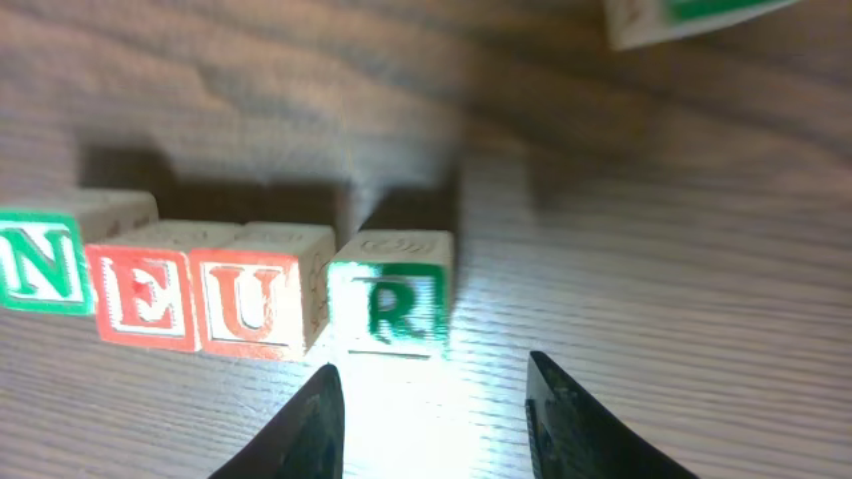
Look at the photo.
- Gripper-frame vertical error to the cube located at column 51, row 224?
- It's 2.7 centimeters up in the gripper's frame.
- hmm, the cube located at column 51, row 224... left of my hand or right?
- The answer is left.
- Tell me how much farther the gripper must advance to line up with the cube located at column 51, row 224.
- 3.2 centimeters.
